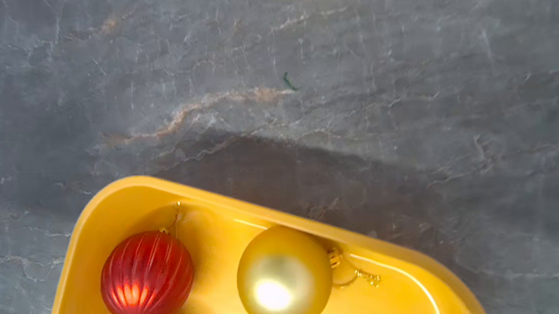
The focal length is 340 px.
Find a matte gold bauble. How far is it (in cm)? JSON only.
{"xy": [284, 264], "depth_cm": 19.1}
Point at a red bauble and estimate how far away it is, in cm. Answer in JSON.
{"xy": [149, 269], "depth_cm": 21.5}
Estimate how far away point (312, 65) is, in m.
0.253
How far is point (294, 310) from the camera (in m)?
0.190
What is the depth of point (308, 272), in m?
0.191
